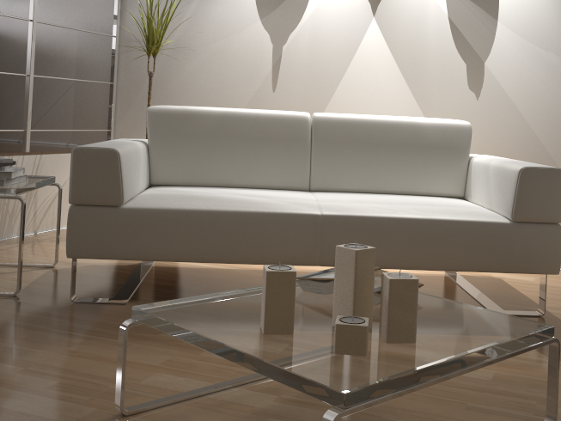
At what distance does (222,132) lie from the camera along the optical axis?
3.29 m

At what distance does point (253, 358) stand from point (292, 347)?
3.9 inches

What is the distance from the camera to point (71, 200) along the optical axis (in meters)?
2.67

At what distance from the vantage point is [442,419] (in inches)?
75.2

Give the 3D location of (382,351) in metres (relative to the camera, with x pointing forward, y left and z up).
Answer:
(1.58, -0.21, -0.28)

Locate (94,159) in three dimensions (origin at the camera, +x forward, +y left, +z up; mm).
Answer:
(2648, 648, 181)

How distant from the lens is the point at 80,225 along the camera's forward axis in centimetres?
268

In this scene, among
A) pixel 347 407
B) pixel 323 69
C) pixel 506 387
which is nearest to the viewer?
pixel 347 407

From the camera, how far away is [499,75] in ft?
12.7

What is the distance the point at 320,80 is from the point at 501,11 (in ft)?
3.51

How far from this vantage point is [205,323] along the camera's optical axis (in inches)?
68.4

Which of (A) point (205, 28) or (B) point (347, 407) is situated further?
(A) point (205, 28)

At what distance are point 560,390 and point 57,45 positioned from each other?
3950 mm

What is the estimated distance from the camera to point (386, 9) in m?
4.06

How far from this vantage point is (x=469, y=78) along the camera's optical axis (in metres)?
3.92

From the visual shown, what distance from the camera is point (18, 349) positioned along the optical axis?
232 centimetres

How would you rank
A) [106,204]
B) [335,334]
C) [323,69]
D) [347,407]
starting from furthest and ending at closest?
[323,69]
[106,204]
[335,334]
[347,407]

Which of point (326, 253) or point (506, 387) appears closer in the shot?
point (506, 387)

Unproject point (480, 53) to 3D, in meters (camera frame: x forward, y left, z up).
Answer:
(3.89, -1.06, 0.83)

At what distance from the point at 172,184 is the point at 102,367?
3.98ft

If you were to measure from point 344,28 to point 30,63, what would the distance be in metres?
1.74

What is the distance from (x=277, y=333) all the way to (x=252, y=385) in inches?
18.6

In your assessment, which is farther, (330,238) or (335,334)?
(330,238)
